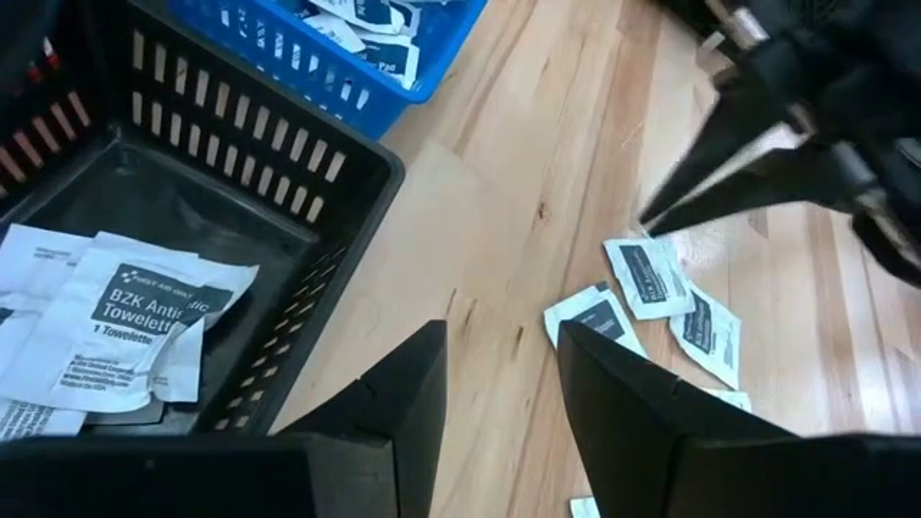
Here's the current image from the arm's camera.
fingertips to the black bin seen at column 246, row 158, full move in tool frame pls Left 0.089 meters, then up 0.034 meters, then forward 0.073 meters.
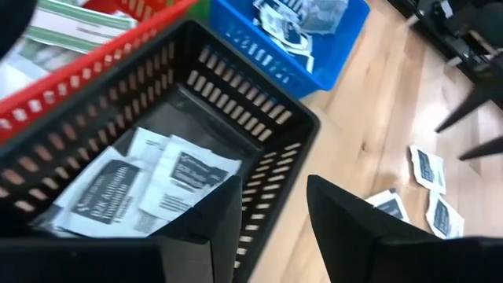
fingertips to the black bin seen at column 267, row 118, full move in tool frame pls Left 0.000 meters, then up 0.010 meters, then forward 0.084 meters.
